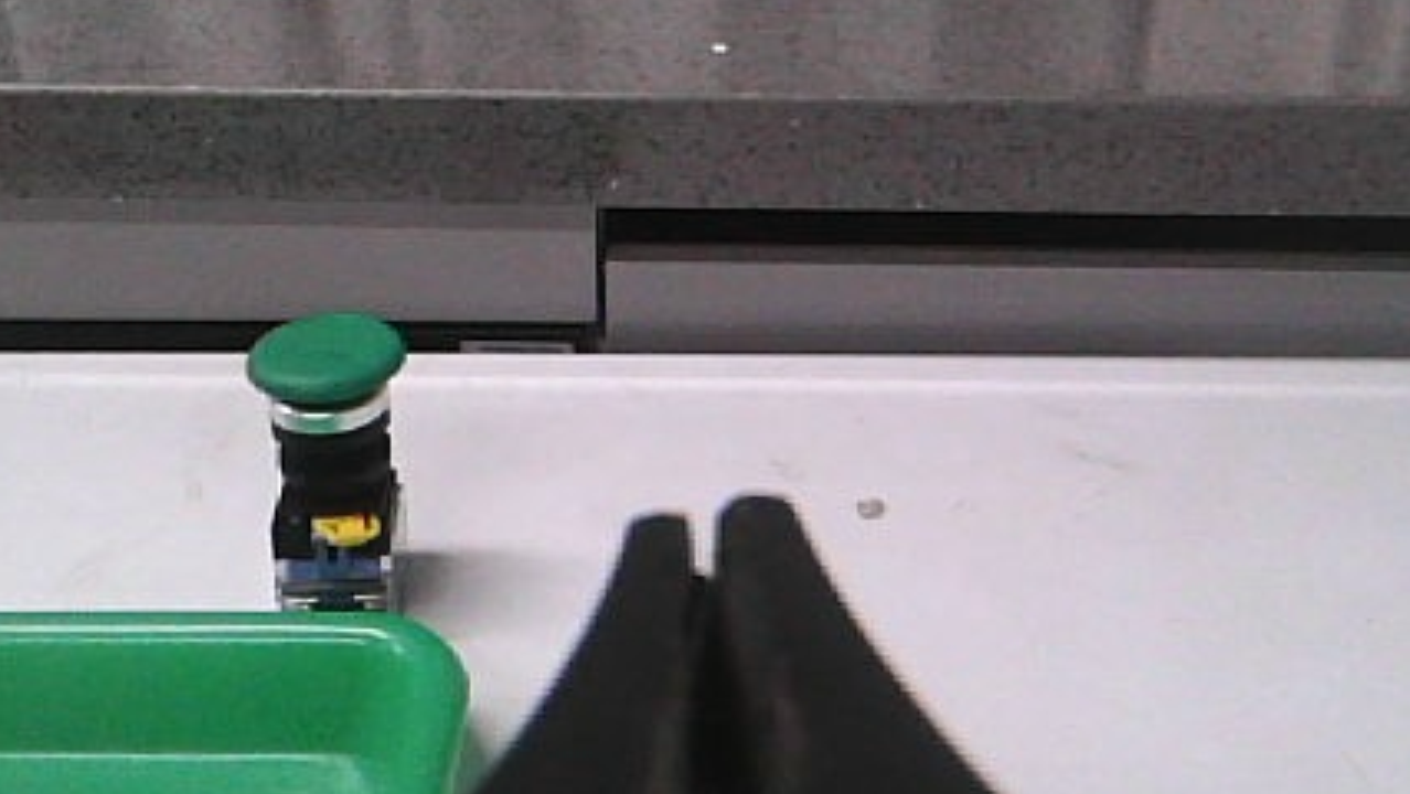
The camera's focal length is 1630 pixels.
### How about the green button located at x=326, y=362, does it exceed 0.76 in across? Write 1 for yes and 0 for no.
1

